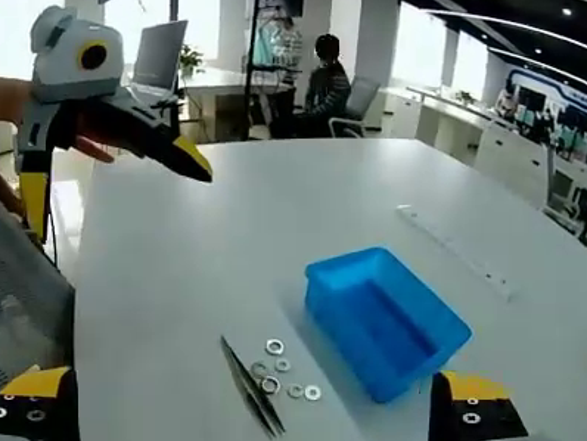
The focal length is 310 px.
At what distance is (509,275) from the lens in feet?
1.520

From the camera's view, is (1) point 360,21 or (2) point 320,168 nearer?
(2) point 320,168

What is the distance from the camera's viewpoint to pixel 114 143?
250mm

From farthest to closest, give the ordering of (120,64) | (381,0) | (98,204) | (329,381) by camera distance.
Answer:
1. (381,0)
2. (98,204)
3. (329,381)
4. (120,64)

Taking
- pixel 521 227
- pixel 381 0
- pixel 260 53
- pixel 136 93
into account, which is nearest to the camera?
pixel 521 227

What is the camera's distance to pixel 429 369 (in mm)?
237

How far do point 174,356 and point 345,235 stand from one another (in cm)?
32.7

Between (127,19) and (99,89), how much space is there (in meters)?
3.993

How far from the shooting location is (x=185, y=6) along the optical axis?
3054 millimetres

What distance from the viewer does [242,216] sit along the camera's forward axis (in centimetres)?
51.2

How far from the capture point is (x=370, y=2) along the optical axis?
3338mm

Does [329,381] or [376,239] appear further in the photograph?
[376,239]

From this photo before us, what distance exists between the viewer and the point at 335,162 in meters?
0.795

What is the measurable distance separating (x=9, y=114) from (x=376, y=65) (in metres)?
4.483

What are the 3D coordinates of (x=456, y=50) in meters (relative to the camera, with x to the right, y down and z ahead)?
(3.129, -3.161, 4.636)

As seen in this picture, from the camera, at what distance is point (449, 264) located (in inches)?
18.42

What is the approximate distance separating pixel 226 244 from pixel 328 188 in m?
0.289

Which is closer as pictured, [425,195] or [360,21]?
[425,195]

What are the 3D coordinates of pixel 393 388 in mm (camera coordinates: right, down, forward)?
(91, 144, 234)

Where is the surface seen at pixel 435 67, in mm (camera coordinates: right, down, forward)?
(2566, -2690, 4618)

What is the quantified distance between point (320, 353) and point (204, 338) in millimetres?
122

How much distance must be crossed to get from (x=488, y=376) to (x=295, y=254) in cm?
31.2

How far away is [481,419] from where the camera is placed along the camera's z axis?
0.216ft
